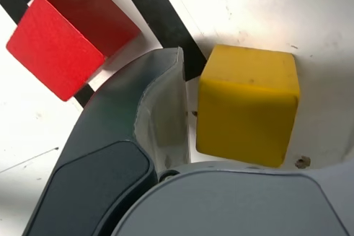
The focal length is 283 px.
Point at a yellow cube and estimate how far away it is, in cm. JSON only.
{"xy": [247, 106], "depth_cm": 11.3}
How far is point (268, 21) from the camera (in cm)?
13.7
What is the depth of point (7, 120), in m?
0.228
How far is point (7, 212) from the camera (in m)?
0.301
